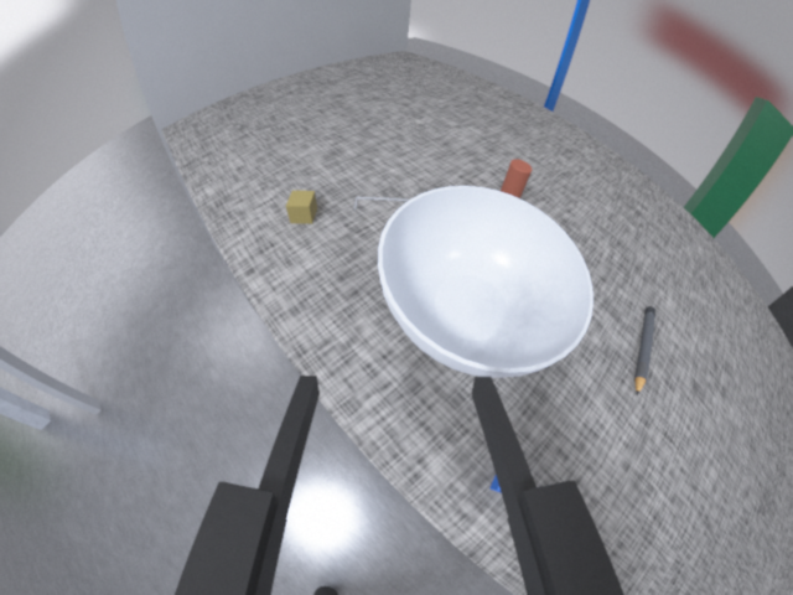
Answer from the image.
left or right of the jaws: the marker near (644,348)
Answer: right
Tell me the horizontal and vertical moves to align the end effector with the hex key near (376,198).
Answer: left by 2.2 centimeters, up by 5.3 centimeters
Should you shift left or right to be lined up with the bowl near (485,282)?
Answer: right
Per the end effector's camera, does it need to go up or down to point at the cylinder near (516,177)?
Answer: up
Should you shift left or right to be lined up with the cylinder near (516,177)?
Answer: right
Which way is the block near (301,207) from the fingertips, left or right, and how far?
Answer: left by 10.4 centimeters
you're the gripper. is the surface at (519,304) less than 40 centimeters from your fingertips? True or false?
Answer: true
